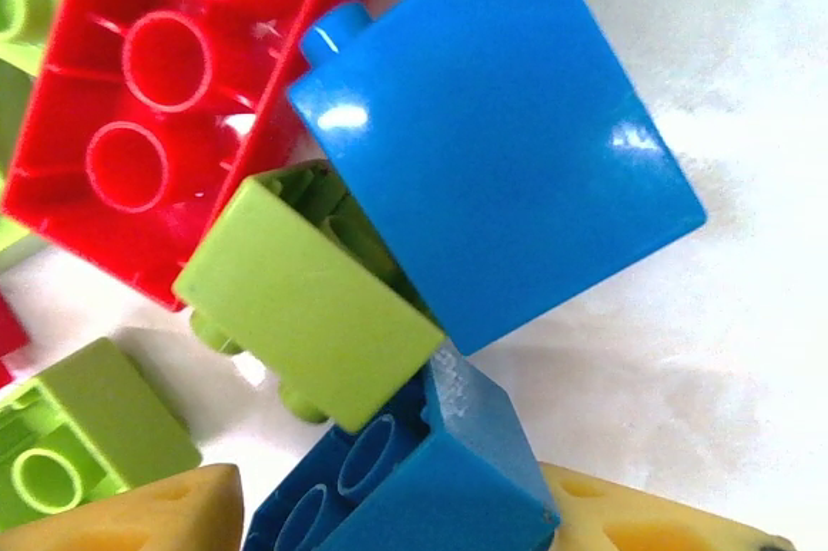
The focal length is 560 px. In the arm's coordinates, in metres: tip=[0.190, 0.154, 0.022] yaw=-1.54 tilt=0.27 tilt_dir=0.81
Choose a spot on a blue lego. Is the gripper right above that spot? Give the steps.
Blue lego: at (401, 516)
Going straight down, the gripper lands at: (376, 491)
Gap right in the picture ≈ 0.007 m
Gap up in the picture ≈ 0.014 m (measured parallel to the ground, though from here the point appears below the landing spot)
Picture right, in the arm's axes = (cos(yaw), sin(yaw)) = (cos(-1.54), sin(-1.54)) = (0.031, -1.000)
Picture up, in the arm's axes = (-sin(yaw), cos(yaw)) = (1.000, 0.031)
Move = gap right * picture right + gap up * picture up = 0.007 * (0.031, -1.000) + 0.014 * (1.000, 0.031) = (0.014, -0.007) m
New position = tip + move = (0.190, 0.154) + (0.014, -0.007) = (0.204, 0.147) m
Length of the move = sqrt(0.014^2 + (-0.007)^2) = 0.016 m
Lined up (within 0.02 m)? 0.016 < 0.02, so yes
